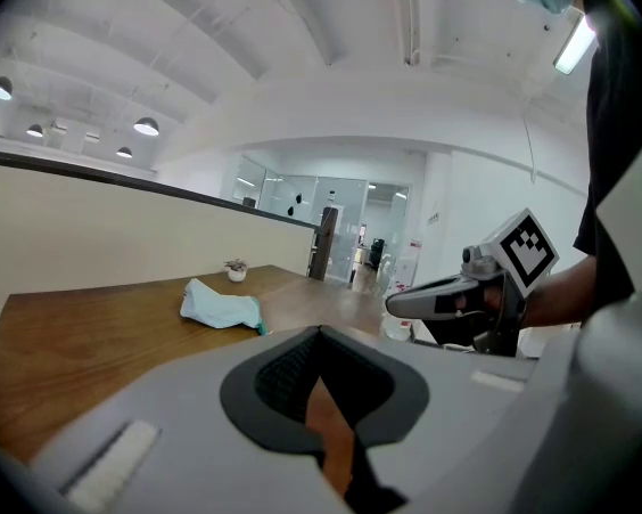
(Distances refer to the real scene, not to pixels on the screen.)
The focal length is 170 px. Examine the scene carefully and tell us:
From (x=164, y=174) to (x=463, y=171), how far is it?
6.164m

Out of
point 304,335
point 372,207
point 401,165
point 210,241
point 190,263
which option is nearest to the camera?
point 304,335

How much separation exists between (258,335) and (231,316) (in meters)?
0.071

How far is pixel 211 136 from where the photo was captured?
8.445 feet

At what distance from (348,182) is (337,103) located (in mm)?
2001

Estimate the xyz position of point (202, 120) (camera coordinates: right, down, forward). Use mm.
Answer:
(-2657, -2989, 2650)

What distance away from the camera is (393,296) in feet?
0.615

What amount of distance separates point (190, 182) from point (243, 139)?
5.543 feet

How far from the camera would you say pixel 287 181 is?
13.712ft

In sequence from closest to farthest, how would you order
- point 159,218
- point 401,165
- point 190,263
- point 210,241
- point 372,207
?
point 159,218 < point 190,263 < point 210,241 < point 401,165 < point 372,207

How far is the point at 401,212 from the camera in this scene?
3.553m

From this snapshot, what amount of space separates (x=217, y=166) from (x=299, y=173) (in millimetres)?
1942

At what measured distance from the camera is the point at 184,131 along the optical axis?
286.9 cm

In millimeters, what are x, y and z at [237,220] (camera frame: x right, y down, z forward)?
(-338, -144, 640)

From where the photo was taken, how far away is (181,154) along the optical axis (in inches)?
115.29

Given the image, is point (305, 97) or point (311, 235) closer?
point (311, 235)

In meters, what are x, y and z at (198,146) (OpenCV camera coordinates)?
(-2.589, -2.284, 2.714)

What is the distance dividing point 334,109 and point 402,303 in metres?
2.493

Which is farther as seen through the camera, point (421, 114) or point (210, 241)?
point (421, 114)

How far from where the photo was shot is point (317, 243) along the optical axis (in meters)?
1.813

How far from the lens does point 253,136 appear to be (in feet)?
7.316

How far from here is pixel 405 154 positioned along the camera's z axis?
10.092ft

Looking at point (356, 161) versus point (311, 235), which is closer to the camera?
point (311, 235)
